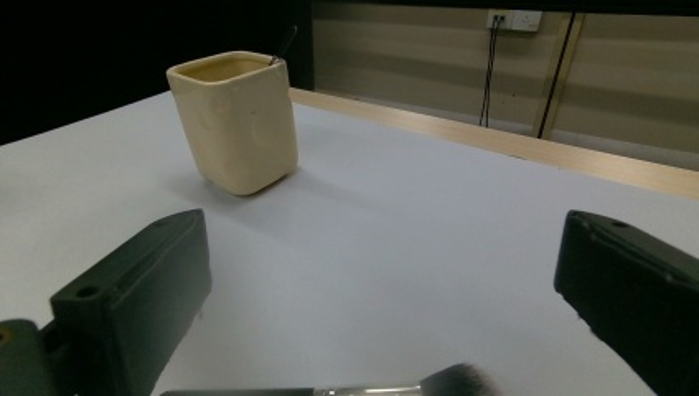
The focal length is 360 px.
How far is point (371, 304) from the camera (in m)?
0.23
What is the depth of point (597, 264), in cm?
7.6
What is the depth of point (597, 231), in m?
0.08
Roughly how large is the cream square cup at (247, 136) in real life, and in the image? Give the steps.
Physical size ≈ 13.2 cm
Edges: (221, 54), (263, 186)
Apparent size = √((263 - 221)² + (186 - 54)²) = 139 px
